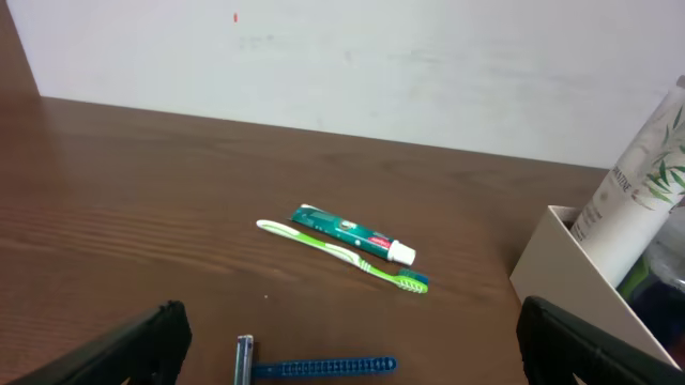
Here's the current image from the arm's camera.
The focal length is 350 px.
- Were the white tube exchanged with an item placed at the very middle of the picture, in which direction, left or right, would the item be carried?
Options: right | left
- right
- Looking at this photo directly, which side of the picture is the white tube on, right or left?
Options: left | right
- right
